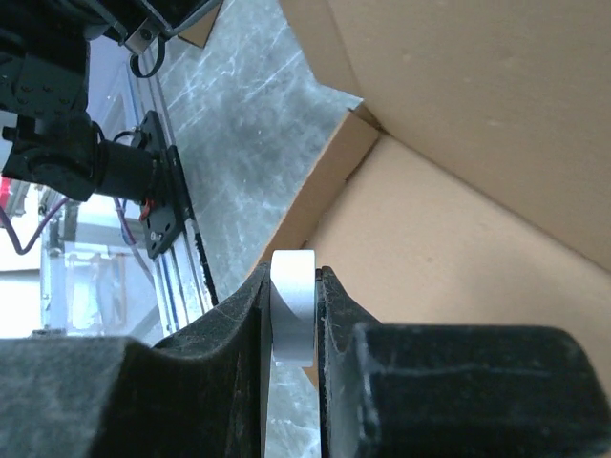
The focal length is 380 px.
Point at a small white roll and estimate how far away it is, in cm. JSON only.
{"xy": [293, 267], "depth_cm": 12.9}
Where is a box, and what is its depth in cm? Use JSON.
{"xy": [452, 200], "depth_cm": 20.0}
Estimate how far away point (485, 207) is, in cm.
18.8
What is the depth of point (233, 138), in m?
0.360
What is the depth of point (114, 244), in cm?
55.8
